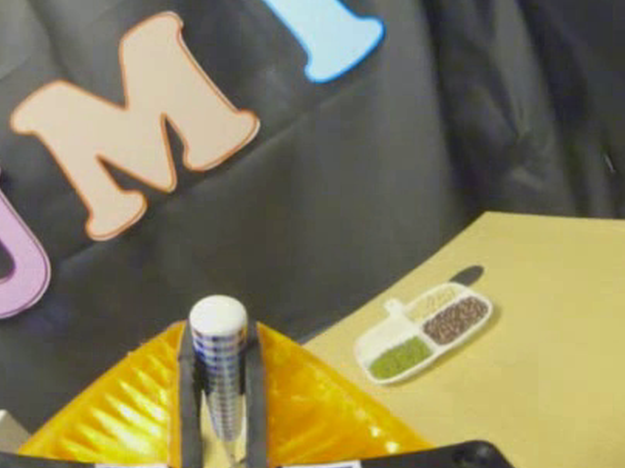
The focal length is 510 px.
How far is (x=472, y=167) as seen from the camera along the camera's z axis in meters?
0.882

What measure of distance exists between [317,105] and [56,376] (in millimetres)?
788

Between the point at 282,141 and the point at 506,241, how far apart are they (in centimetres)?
43.3

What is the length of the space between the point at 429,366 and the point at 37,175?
75.2 centimetres

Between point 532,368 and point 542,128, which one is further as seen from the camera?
point 542,128

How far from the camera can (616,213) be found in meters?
0.934

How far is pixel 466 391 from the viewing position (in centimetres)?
45.8

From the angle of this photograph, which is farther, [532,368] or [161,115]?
[161,115]

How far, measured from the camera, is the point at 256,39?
849 mm

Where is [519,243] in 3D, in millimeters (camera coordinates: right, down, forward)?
(288, 27, 671)

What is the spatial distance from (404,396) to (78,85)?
0.794 meters

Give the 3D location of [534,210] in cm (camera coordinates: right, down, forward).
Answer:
(41.8, -3.0, 89.3)

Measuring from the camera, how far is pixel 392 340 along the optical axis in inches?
24.44

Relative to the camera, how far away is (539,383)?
398 millimetres

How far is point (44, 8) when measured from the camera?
31.30 inches

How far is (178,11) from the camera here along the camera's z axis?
829 millimetres

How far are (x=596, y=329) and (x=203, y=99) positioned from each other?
743 millimetres

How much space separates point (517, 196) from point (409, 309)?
0.388 m

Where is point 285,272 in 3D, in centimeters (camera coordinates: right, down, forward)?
(-4.6, 8.1, 91.0)

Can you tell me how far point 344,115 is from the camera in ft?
2.881
